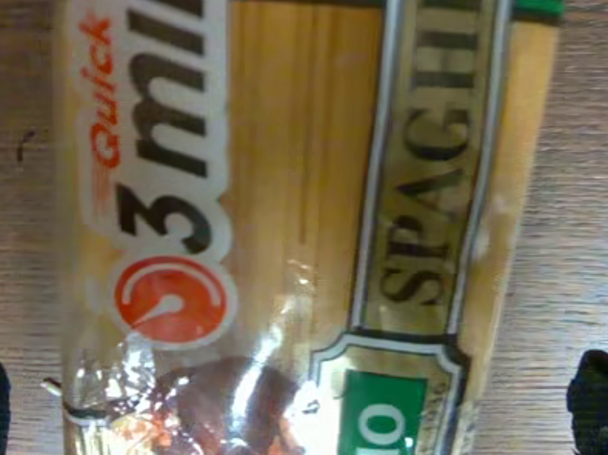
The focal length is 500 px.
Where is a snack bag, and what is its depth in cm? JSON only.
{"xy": [304, 68], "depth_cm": 6.5}
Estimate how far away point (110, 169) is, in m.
0.071
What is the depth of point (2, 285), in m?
0.120
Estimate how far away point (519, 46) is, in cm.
6.7
